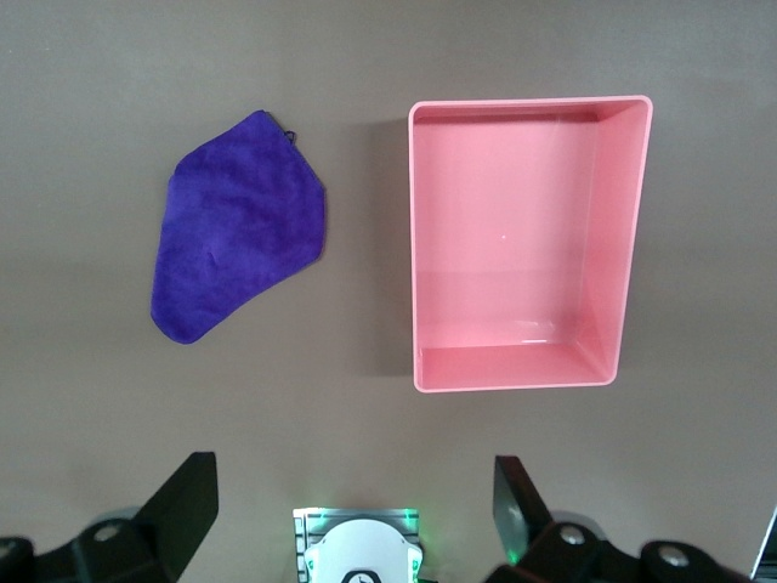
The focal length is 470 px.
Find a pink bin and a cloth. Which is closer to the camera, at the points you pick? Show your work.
Pink bin: pixel (624, 243), depth: about 51.3 cm
Cloth: pixel (237, 243), depth: about 58.5 cm
Comparison: 51.3 < 58.5
Answer: pink bin
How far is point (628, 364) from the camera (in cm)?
66.0
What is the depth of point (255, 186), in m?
0.564
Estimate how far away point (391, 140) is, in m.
0.557
